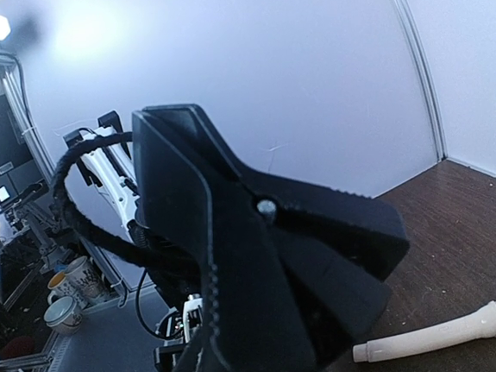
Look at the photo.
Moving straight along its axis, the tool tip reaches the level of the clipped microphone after 124 mm.
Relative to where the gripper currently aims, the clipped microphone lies 217 mm right and 223 mm down.
